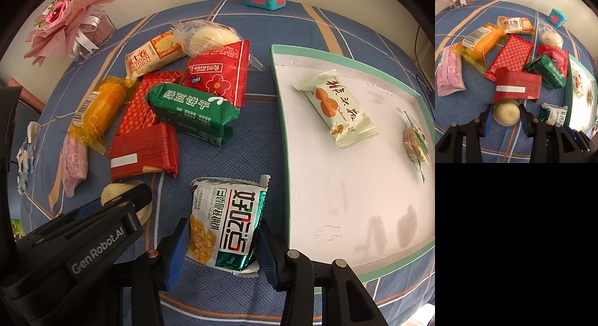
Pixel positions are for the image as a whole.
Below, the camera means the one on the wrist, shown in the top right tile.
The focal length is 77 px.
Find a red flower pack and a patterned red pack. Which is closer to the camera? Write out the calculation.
Red flower pack: at (558, 58), depth ~ 11.6 cm
Patterned red pack: at (512, 56), depth ~ 13.7 cm
Comparison: 11.6 < 13.7
Answer: red flower pack
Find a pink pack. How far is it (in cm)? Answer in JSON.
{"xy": [447, 72], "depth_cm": 9.1}
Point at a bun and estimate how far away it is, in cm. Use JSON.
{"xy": [551, 36], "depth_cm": 11.5}
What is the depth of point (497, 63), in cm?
13.1
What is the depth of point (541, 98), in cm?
13.9
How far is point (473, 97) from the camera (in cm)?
12.1
